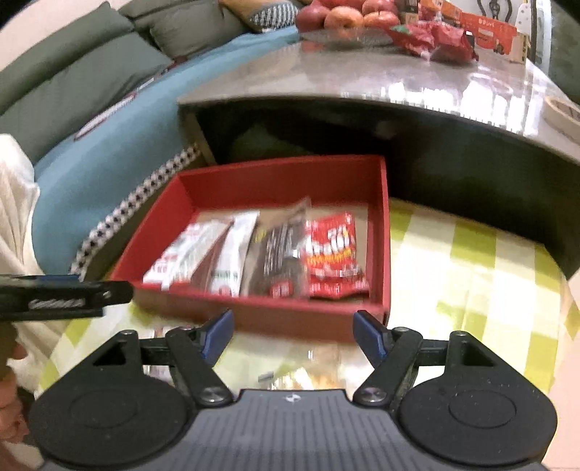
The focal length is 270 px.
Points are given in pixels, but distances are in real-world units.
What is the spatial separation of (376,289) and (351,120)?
0.179 metres

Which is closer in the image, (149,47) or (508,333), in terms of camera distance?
(508,333)

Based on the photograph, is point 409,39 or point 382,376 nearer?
point 382,376

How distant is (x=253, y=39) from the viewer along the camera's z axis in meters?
0.759

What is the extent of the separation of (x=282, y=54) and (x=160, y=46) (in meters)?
0.828

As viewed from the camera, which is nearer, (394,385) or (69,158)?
(394,385)

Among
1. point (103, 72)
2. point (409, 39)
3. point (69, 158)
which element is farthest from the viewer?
point (103, 72)

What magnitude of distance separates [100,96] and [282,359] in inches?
37.78

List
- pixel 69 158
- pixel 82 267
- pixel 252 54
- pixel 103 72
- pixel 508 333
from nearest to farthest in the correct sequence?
1. pixel 508 333
2. pixel 82 267
3. pixel 69 158
4. pixel 252 54
5. pixel 103 72

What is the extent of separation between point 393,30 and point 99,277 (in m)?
0.626

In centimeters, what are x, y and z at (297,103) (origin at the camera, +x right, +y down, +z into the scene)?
(0.6, -16.7, 27.2)

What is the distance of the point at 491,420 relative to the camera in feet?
0.123

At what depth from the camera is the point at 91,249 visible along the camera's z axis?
288 mm

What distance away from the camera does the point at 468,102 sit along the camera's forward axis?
199 millimetres

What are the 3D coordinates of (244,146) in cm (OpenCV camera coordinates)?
(-7.4, -16.3, 39.4)

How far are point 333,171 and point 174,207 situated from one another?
220 millimetres

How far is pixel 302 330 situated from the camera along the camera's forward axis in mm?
222

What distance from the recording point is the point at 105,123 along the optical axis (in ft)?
1.498

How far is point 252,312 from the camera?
21.1 centimetres

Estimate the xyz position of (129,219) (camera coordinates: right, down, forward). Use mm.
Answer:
(-243, -48, 349)

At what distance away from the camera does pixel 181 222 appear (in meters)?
0.365

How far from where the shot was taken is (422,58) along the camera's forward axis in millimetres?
319

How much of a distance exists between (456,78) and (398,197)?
189mm
